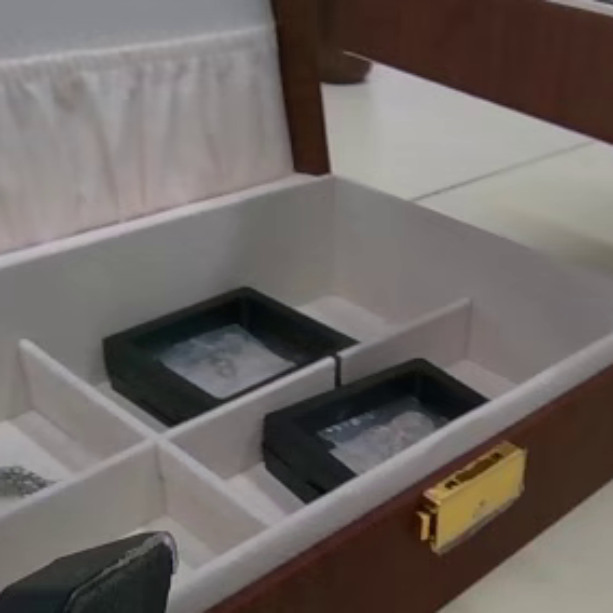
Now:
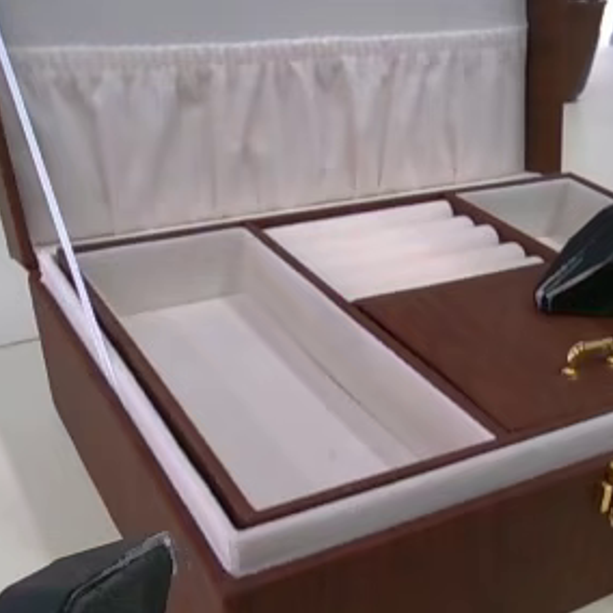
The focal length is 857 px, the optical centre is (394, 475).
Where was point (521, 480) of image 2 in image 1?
[339, 528]
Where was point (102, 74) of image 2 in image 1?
out of view
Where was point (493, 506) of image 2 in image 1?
[315, 561]
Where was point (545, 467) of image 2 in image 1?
[360, 510]
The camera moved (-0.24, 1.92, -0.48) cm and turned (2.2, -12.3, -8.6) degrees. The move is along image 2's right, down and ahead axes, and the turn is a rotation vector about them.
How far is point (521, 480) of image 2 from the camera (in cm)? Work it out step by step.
Same point in image 1: (339, 528)
Lens distortion: small
Without the rotation = (339, 528) rotated by (-2.2, 12.3, 8.6) degrees = (514, 567)
Disparity in y = 567 - 480 = 87 px
Pixels from centre = 567 - 475 = 92 px
Depth = (focal length * move down - pixels from centre * move ahead) / disparity = (857 * 1.92 - 92 * (-0.48)) / 87 = (1645.44 - (-44.16)) / 87 = 1689.6 / 87 = 19.4 cm
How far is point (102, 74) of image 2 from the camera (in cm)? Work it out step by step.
Same point in image 1: out of view, so can't triangulate
Estimated depth: about 27.8 cm
